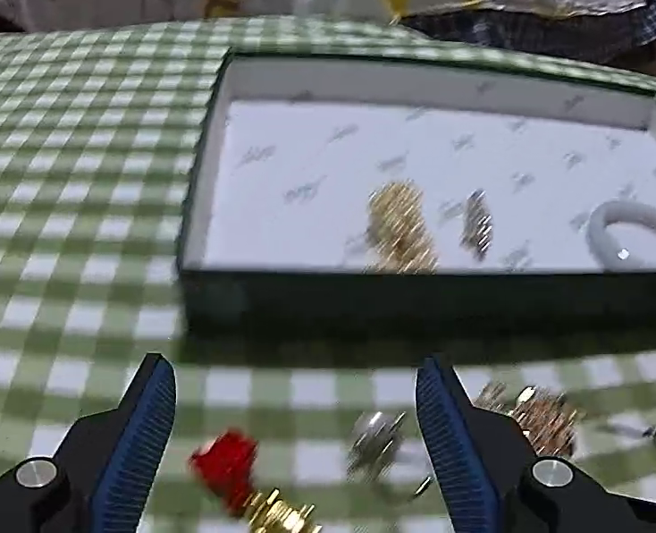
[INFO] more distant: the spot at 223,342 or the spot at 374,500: The spot at 223,342
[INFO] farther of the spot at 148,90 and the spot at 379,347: The spot at 148,90
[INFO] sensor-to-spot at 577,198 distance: 29.7 cm
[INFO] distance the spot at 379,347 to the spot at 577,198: 17.1 cm
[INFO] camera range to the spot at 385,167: 29.9 cm
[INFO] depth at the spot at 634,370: 20.3 cm
